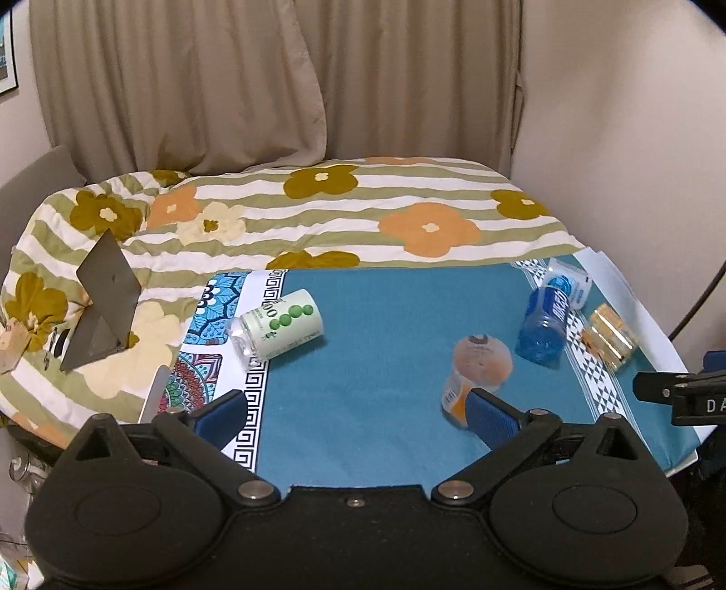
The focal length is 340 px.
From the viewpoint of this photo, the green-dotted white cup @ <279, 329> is 371 millimetres away.
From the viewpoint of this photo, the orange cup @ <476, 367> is 287 millimetres away.
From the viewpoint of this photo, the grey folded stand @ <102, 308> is 570 millimetres away.
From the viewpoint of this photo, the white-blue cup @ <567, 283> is 426 millimetres away.
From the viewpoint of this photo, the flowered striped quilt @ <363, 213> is 994 millimetres away.
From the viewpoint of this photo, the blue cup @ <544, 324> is 356 millimetres away.
